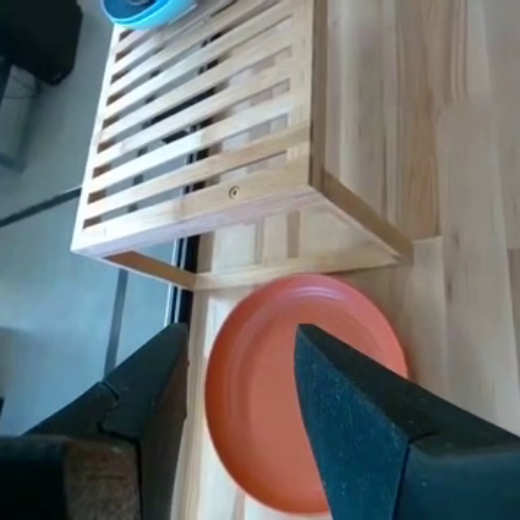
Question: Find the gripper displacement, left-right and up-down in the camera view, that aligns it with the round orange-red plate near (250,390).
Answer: Right 34 millimetres, then down 213 millimetres

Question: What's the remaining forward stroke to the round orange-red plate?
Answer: 285 millimetres

